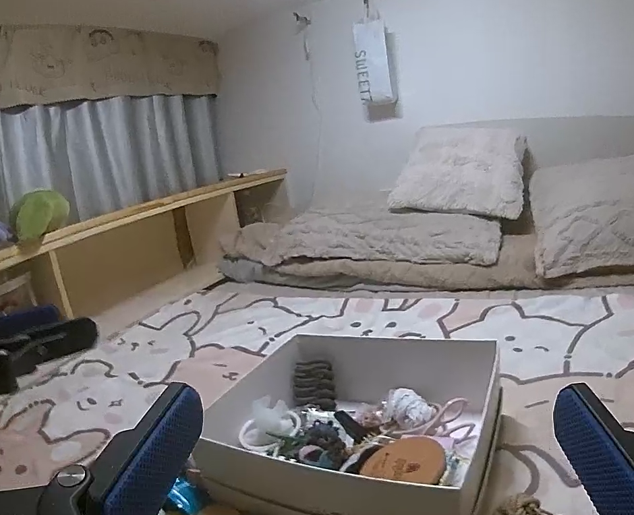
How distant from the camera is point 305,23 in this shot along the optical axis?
1.44 m

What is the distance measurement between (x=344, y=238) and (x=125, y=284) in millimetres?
741

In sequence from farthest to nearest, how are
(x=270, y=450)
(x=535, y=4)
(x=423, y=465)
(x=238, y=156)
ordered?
(x=238, y=156)
(x=535, y=4)
(x=270, y=450)
(x=423, y=465)

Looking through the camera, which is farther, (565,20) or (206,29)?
(206,29)

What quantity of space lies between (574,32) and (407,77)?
607 mm

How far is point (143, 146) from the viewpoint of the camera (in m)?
1.41

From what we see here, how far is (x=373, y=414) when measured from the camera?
1.742 ft

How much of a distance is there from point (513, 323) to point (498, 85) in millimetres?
861

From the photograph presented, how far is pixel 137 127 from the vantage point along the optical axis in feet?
4.55

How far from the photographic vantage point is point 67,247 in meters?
1.08

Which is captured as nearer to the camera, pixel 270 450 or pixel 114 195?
pixel 270 450

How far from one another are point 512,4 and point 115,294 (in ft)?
5.25

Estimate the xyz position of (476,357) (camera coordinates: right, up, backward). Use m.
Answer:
(0.204, -0.130, -0.499)

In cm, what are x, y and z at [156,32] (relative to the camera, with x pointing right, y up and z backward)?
(-65.4, 86.0, -136.6)

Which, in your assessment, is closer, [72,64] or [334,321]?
[334,321]

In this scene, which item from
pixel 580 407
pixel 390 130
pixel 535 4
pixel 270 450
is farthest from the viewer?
pixel 390 130

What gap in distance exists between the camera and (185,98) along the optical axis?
1.59 m

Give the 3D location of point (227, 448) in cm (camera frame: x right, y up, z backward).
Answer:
(-9.6, -19.0, -38.4)

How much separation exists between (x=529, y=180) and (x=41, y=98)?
153.3 centimetres

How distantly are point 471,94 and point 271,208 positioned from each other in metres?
0.92

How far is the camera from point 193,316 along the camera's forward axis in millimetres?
1071

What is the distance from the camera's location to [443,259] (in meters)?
1.02

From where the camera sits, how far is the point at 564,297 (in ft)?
2.50
